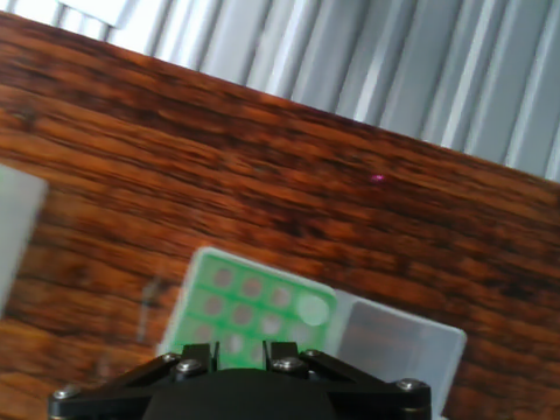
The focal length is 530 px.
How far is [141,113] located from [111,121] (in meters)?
0.03

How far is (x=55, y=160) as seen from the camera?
1.366 feet

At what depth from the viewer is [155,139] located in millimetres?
429

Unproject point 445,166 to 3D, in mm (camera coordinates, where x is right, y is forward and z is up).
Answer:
(143, 467, 38)

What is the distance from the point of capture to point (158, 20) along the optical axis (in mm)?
433

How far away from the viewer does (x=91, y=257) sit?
1.375ft

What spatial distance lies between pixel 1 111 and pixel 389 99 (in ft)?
1.05

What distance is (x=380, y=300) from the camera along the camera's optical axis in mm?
456

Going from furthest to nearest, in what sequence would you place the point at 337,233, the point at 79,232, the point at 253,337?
the point at 337,233, the point at 79,232, the point at 253,337

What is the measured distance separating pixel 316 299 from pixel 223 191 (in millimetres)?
162

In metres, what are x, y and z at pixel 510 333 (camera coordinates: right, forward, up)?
(0.199, 0.473, -0.107)

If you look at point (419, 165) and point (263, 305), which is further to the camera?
point (419, 165)

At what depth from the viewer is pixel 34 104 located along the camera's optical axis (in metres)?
0.41

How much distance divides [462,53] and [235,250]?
26.4cm

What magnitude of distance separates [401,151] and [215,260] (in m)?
0.23

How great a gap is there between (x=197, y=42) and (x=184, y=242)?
167mm

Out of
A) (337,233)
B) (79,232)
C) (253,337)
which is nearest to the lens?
(253,337)

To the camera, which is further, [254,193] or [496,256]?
[496,256]

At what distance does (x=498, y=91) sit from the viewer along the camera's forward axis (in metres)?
0.48

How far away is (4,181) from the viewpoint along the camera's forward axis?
12.66 inches

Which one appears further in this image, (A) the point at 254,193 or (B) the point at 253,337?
(A) the point at 254,193

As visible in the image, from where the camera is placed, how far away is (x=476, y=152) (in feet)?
1.56

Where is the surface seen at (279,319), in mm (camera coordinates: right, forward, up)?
(0, 306, -63)
